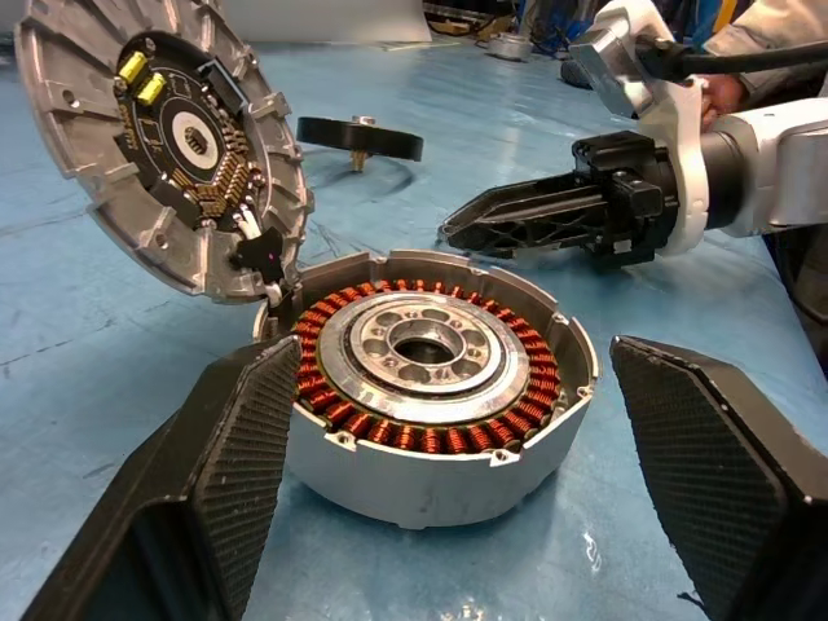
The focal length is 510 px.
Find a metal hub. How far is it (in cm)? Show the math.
Position in the image: (437, 375)
Edges: (321, 358), (527, 358)
Span in the image = 527 − 321 = 206 px
Actual span ≈ 5.9 cm
Distance = focal length × actual span / span in the image = 510 × 5.9 / 206 = 14.6 cm
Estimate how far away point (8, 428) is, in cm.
13.3
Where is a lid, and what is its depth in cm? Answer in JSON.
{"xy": [157, 106], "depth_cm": 12.6}
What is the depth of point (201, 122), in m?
0.141
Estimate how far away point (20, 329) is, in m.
0.166
